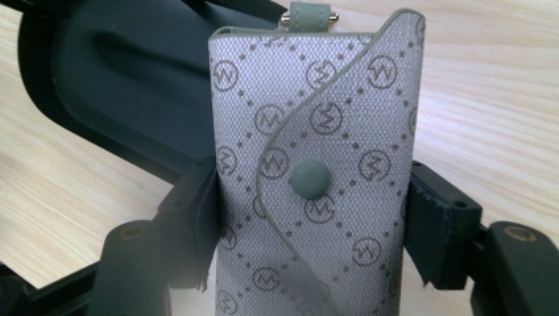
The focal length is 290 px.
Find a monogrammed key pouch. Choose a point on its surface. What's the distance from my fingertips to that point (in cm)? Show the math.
Where the fingertips would meet: at (301, 174), depth ≈ 11.2 cm
Monogrammed key pouch: at (317, 163), depth ≈ 7.4 cm
Ahead = object depth - fingertip depth = 7.4 - 11.2 = -3.8 cm
Right of the fingertips ≈ 0.1 cm
Down from the fingertips ≈ -0.5 cm
Distance = √(ahead² + right² + down²) = √((-3.8)² + 0.1² + (-0.5)²) = 3.8 cm
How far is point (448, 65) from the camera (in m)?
0.196
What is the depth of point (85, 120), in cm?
27.6
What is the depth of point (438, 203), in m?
0.069
